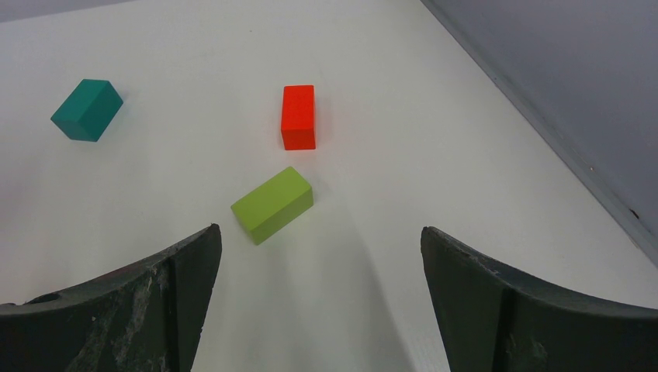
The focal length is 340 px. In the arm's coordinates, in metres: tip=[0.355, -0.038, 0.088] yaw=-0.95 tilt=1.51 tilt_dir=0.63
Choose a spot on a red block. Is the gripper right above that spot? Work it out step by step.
Red block: at (298, 116)
Where the gripper would land: (327, 292)
Error right in the image: about -0.021 m
Error up in the image: about 0.127 m
Image right, in the arm's axes = (cos(yaw), sin(yaw)) = (cos(-0.95), sin(-0.95)) = (0.582, -0.813)
Image up, in the arm's axes = (-sin(yaw), cos(yaw)) = (0.813, 0.582)
Move = error right * image right + error up * image up = -0.021 * (0.582, -0.813) + 0.127 * (0.813, 0.582) = (0.091, 0.091) m
Goal = tip + move = (0.355, -0.038) + (0.091, 0.091) = (0.446, 0.053) m
Length of the move = sqrt(0.091^2 + 0.091^2) = 0.129 m
Lined up (within 0.02 m)? 0.129 >= 0.02, so no
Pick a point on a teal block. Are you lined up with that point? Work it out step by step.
Teal block: at (85, 112)
Where the gripper would land: (327, 292)
Error right in the image: about -0.196 m
Error up in the image: about 0.138 m
Image right, in the arm's axes = (cos(yaw), sin(yaw)) = (cos(-0.95), sin(-0.95)) = (0.582, -0.813)
Image up, in the arm's axes = (-sin(yaw), cos(yaw)) = (0.813, 0.582)
Move = error right * image right + error up * image up = -0.196 * (0.582, -0.813) + 0.138 * (0.813, 0.582) = (-0.002, 0.240) m
Goal = tip + move = (0.355, -0.038) + (-0.002, 0.240) = (0.353, 0.202) m
Length of the move = sqrt((-0.002)^2 + 0.240^2) = 0.240 m
Lined up (within 0.02 m)? 0.240 >= 0.02, so no
